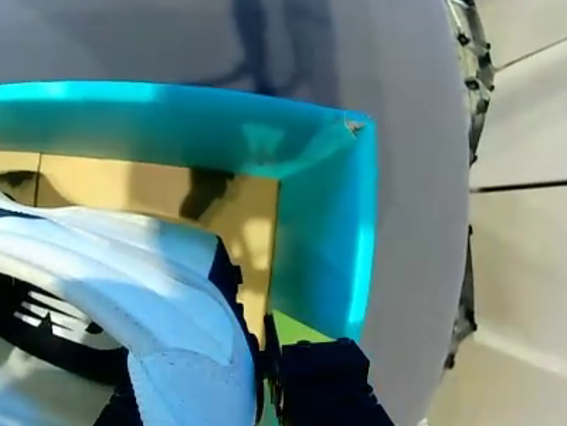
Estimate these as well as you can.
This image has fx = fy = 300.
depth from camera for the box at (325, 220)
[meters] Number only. 0.148
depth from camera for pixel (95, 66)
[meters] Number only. 0.209
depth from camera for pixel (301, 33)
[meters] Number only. 0.259
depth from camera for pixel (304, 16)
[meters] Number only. 0.261
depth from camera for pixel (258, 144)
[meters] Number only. 0.152
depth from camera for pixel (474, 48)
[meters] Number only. 1.319
